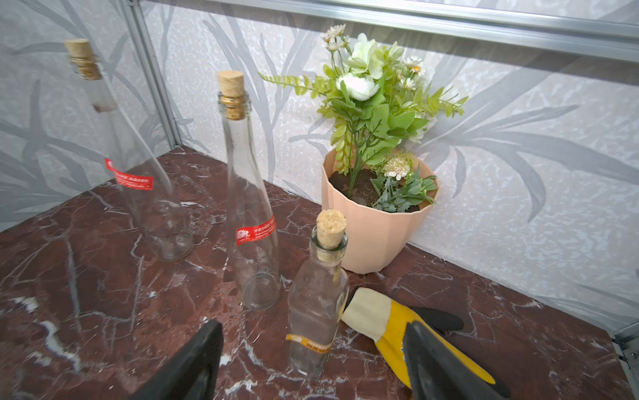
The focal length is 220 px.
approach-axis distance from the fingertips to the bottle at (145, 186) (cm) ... 25
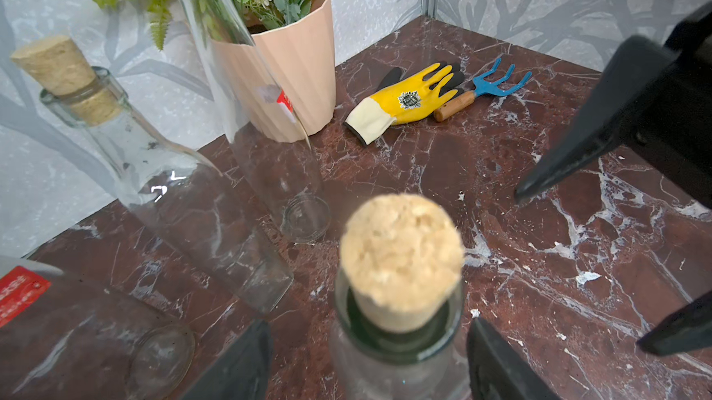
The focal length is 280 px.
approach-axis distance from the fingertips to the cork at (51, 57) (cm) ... 7
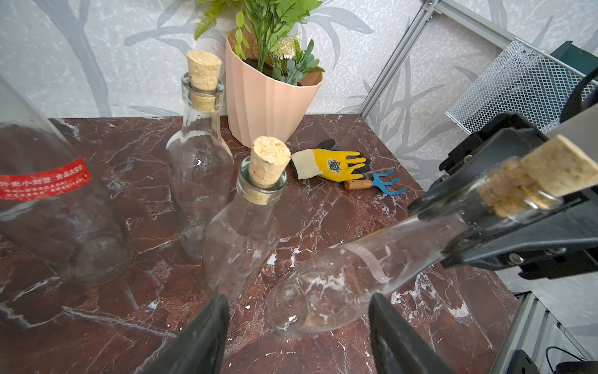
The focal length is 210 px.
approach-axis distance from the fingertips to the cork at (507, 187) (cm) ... 2
